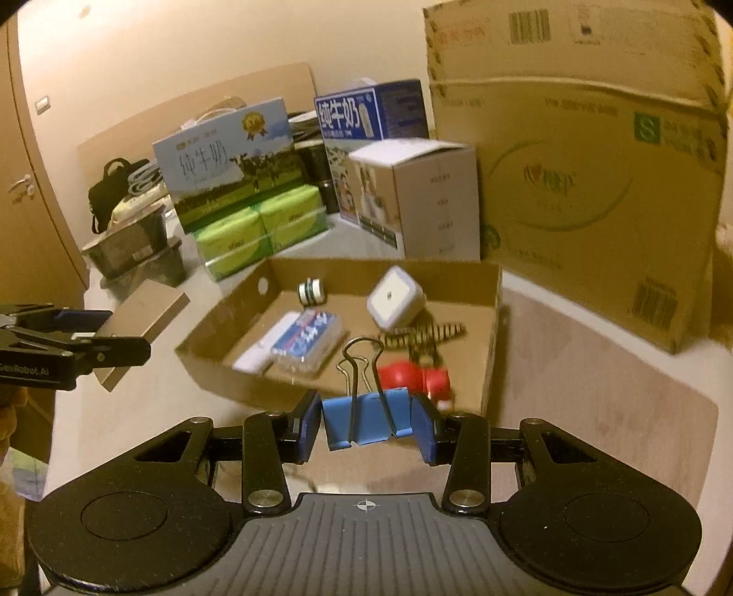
(1) Estimate how far from the lens point <434, 57> is. [cm] Digits only.
Solution: 37.1
(2) Could you estimate how far point <601, 124> is from the camera, in cm? Digits only.
Solution: 24.0
(3) For point <555, 244> and point <620, 455>, which is farther from the camera?
Solution: point <555, 244>
(4) Measure point <162, 102> to point <555, 244>, straight line. [cm] Digits only.
Solution: 177.8
